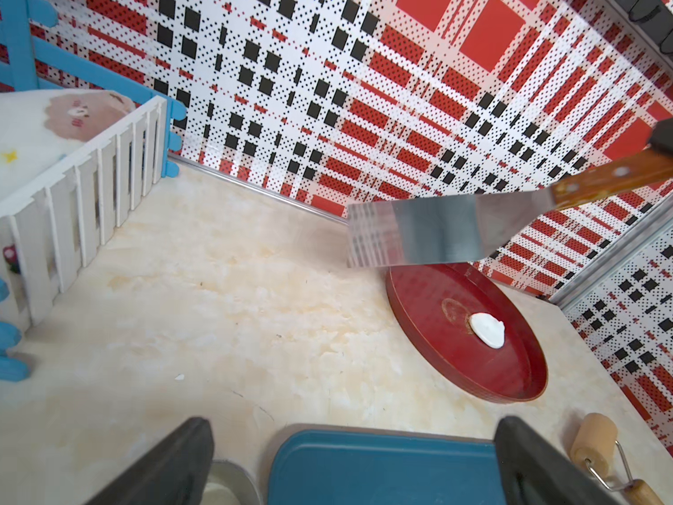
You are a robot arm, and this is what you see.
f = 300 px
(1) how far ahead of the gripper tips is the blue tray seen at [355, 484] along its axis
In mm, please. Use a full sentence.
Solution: The blue tray seen at [355, 484] lies ahead of the gripper tips, along the gripper axis, by 83 mm.
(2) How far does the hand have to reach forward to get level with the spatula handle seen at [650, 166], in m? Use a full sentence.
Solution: Ignoring sideways offset, the spatula handle seen at [650, 166] is ahead of the fingertips along the approach axis by 0.159 m.
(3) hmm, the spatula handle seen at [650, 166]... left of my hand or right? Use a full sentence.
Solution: With the gripper as reference, the spatula handle seen at [650, 166] sits to the right.
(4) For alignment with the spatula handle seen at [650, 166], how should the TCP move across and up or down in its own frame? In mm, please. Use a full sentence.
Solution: It's 215 mm to the right and 50 mm up in the gripper's frame.
